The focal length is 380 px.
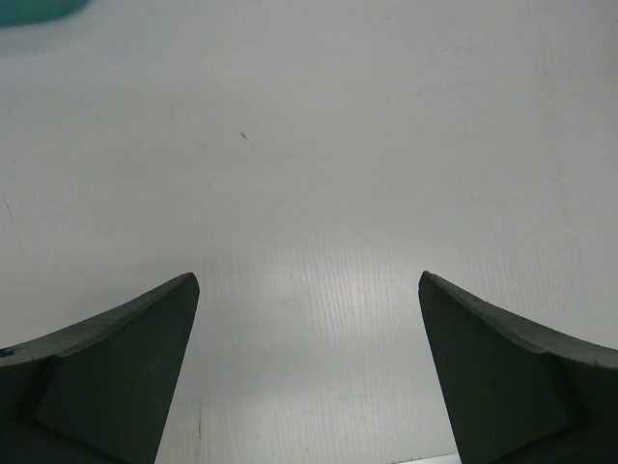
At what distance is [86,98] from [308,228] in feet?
0.669

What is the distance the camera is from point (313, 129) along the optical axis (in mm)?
321

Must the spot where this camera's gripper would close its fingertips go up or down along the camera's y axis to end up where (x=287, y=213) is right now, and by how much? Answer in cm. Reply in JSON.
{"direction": "up", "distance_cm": 3.7}

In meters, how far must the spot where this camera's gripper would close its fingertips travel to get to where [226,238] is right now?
0.162

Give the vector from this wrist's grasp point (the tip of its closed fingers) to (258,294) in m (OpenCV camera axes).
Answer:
(-0.039, 0.027, 0.146)

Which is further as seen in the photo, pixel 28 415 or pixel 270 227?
pixel 270 227

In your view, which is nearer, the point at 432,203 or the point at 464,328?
the point at 464,328

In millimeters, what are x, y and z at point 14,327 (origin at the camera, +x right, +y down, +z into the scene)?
(-212, 64, 268)

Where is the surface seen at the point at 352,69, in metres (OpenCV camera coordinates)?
(0.037, -0.150, 0.335)

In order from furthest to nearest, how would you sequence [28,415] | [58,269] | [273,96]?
[273,96] → [58,269] → [28,415]

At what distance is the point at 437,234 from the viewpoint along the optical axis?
325 millimetres

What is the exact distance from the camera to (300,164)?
0.315 metres

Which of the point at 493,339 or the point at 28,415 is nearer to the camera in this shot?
the point at 28,415

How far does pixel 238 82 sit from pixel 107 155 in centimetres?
12.0

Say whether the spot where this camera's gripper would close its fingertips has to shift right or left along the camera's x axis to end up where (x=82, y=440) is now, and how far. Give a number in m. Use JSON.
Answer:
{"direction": "left", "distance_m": 0.045}

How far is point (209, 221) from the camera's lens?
0.297 m

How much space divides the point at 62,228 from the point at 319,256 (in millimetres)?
196

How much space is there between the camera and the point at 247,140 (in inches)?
12.24

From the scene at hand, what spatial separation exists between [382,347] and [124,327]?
0.245 metres

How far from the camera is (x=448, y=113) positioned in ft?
1.127

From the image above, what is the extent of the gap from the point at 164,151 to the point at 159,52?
85 mm

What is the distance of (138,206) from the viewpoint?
29.1 centimetres

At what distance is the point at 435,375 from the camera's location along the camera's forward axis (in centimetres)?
30.7

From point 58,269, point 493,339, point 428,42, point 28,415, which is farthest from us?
point 428,42

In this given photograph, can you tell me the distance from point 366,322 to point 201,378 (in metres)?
0.134

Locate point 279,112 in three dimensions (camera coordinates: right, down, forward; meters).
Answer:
(-0.027, -0.105, 0.318)

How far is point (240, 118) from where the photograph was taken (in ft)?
1.026
